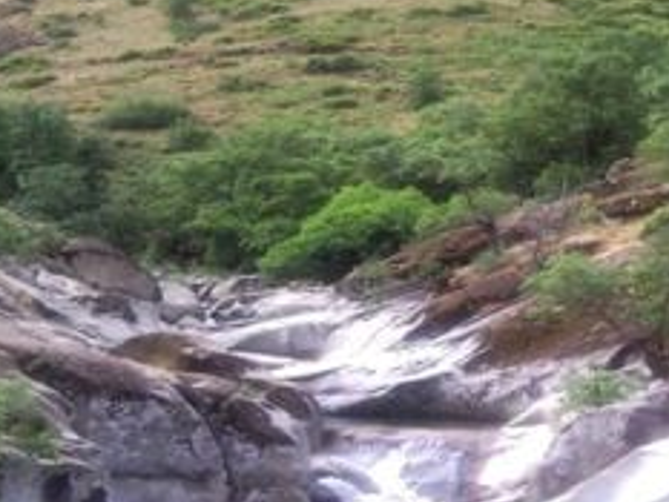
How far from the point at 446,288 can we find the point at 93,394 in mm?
23399

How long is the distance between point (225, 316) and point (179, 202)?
18021 mm

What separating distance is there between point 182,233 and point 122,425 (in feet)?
162

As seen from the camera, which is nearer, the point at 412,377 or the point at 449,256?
the point at 412,377

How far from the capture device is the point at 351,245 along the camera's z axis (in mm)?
66546

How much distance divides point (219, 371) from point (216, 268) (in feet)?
124

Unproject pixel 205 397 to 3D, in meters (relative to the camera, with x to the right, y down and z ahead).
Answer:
(-2.28, 2.60, 32.22)

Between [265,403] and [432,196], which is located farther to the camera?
[432,196]

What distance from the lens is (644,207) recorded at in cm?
5040

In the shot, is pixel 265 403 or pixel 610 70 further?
pixel 610 70

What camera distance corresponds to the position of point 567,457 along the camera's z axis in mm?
32232

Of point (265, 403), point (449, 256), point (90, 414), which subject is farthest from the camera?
point (449, 256)

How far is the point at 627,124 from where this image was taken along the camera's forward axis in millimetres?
63543

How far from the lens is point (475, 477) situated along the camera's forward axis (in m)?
35.2

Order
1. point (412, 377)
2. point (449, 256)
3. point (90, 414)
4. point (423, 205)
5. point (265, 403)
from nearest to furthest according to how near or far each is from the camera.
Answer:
point (90, 414) → point (265, 403) → point (412, 377) → point (449, 256) → point (423, 205)

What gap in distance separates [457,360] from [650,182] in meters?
13.2

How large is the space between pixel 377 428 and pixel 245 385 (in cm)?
542

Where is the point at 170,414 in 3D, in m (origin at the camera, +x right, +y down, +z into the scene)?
(-2.71, 2.73, 30.20)

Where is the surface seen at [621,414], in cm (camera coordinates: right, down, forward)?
(514, 293, 3200)

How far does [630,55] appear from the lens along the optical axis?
216ft

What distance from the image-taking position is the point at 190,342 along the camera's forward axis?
42856 millimetres

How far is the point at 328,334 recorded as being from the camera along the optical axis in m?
53.1

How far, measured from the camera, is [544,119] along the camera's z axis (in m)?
64.1
